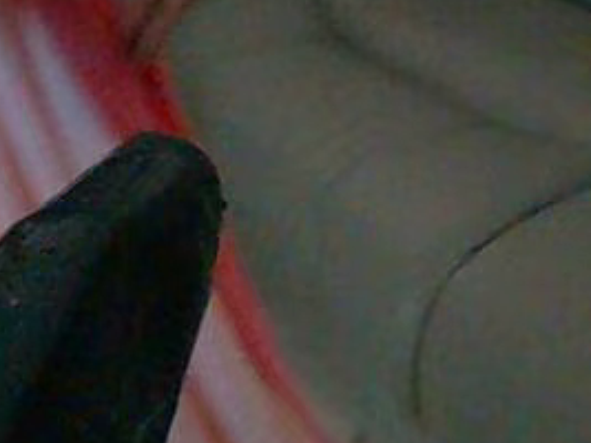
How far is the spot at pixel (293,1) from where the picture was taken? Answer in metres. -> Looks like 0.975 metres.
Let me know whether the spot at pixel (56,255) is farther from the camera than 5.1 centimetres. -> Yes.
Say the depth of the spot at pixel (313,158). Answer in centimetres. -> Depth: 76.0 centimetres.
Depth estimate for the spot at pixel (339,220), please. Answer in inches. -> 27.8 inches from the camera.
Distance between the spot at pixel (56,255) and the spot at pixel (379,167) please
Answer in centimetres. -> Best guess: 65.2 centimetres.
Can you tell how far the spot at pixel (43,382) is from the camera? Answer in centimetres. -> I'd say 6.6 centimetres.
